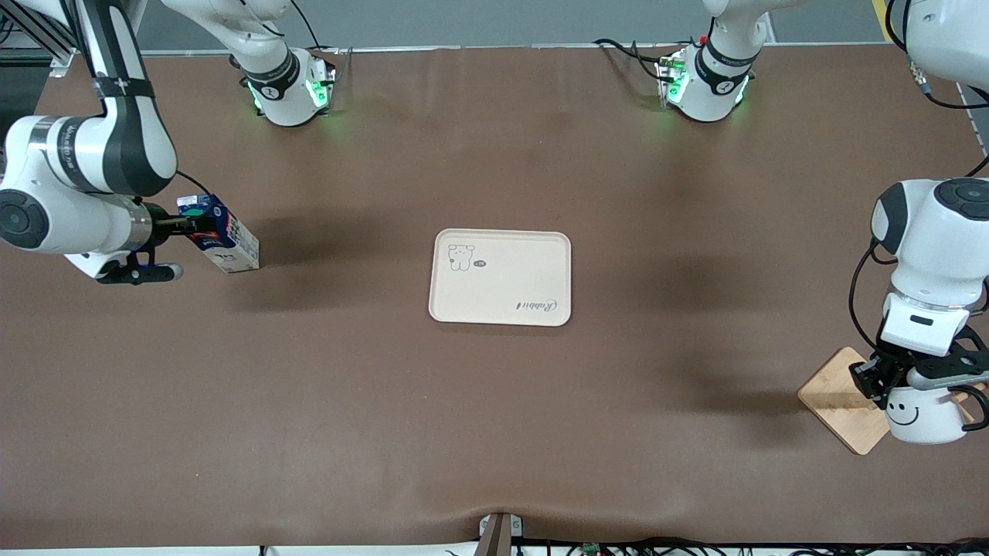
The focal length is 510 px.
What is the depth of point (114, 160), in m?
0.612
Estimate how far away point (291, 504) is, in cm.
97.5
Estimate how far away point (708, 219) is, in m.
1.169
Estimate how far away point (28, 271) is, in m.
1.157
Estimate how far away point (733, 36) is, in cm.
103.0
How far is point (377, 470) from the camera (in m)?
0.999
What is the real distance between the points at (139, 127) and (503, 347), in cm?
71.9
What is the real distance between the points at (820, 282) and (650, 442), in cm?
53.0
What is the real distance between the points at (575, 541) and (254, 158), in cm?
112.1
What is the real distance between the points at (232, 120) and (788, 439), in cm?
145.7
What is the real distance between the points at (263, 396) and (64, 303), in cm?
51.8
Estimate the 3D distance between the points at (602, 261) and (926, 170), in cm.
82.7
